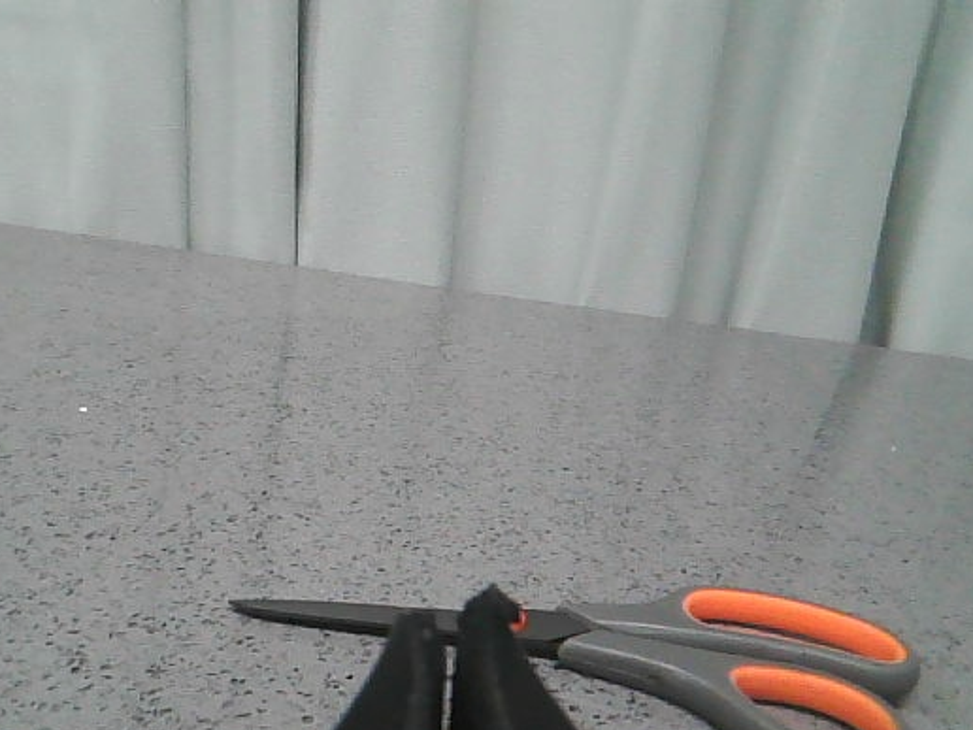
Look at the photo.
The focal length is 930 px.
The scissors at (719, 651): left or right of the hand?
right
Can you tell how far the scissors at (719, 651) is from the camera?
11.0 inches
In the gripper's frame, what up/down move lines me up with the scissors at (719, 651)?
3.6 inches down
